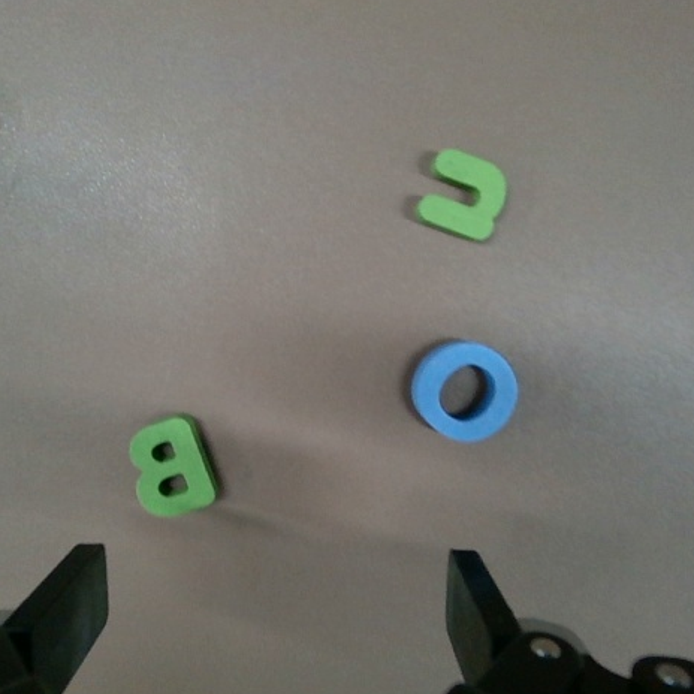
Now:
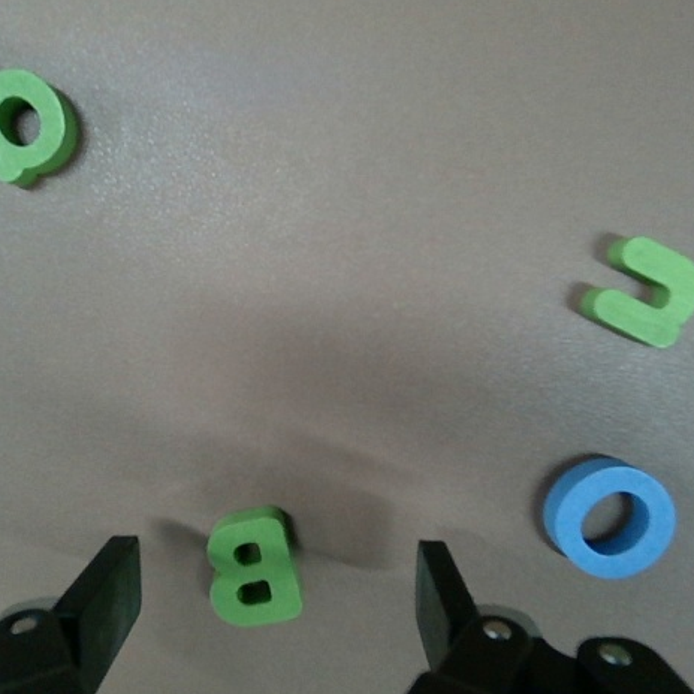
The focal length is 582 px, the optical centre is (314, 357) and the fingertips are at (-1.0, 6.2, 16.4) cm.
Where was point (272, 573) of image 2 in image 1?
[186, 467]
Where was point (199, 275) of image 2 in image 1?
[100, 225]
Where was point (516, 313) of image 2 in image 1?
[364, 227]
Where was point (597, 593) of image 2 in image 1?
[463, 457]
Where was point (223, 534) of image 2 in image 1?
[141, 437]
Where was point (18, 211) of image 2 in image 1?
out of view
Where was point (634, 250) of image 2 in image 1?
[446, 160]
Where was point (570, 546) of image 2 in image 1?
[434, 418]
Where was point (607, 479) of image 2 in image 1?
[456, 356]
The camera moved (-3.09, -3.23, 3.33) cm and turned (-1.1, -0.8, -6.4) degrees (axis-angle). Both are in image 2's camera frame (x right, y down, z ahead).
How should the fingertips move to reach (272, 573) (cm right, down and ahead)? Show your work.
In image 1: (186, 467)
Lens distortion: small
Without the rotation = (186, 467) rotated by (1.1, 0.8, 6.4) degrees = (184, 441)
Parallax in y = 441 − 573 = -132 px
Pixels from centre = 441 − 357 = 84 px
Depth = (focal length × move down − pixels from centre × move ahead) ÷ parallax = (582 × (-3.23) − 84 × 3.33) ÷ (-132) = (-1879.86 − 279.72) ÷ (-132) = -2159.58 ÷ (-132) = 16.4 cm
Right of the camera = (x − centre x) × depth ÷ focal length = (272 − 314) × 16.4 ÷ 582 = -1.2 cm
Down from the camera = (y − centre y) × depth ÷ focal length = (573 − 357) × 16.4 ÷ 582 = 6.1 cm
From the fingertips = (right, down, depth) − fingertips = (-1.2, 6.1, 16.4) − (-1.0, 6.2, 16.4) = (-0.2, -0.1, 0.0) cm
Would closing now pinch that exact spot? yes
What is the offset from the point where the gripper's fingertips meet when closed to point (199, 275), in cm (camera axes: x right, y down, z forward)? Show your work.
In image 1: (100, 225)
Lens distortion: small
Without the rotation = (100, 225) rotated by (1.1, 0.8, 6.4) degrees = (125, 191)
Parallax in y = 191 − 275 = -84 px
Pixels from centre = 191 − 357 = -166 px
Depth = (focal length × move down − pixels from centre × move ahead) ÷ parallax = (582 × (-3.23) − (-166) × 3.33) ÷ (-84) = (-1879.86 − (-552.78)) ÷ (-84) = -1327.08 ÷ (-84) = 15.8 cm
Right of the camera = (x − centre x) × depth ÷ focal length = (199 − 314) × 15.8 ÷ 582 = -3.1 cm
Down from the camera = (y − centre y) × depth ÷ focal length = (275 − 357) × 15.8 ÷ 582 = -2.2 cm
From the fingertips = (right, down, depth) − fingertips = (-3.1, -2.2, 15.8) − (-1.0, 6.2, 16.4) = (-2.1, -8.4, -0.6) cm
Would closing now pinch that exact spot? no
